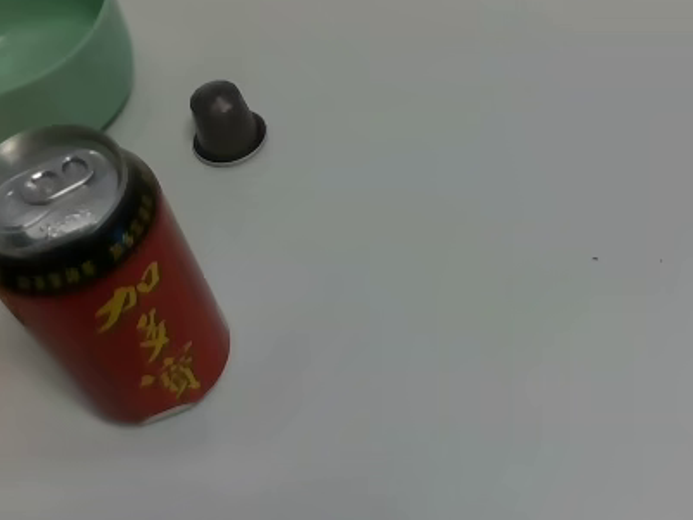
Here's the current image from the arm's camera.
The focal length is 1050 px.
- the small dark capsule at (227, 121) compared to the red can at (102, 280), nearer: The red can
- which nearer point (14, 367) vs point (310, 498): Point (310, 498)
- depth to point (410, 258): 18 inches
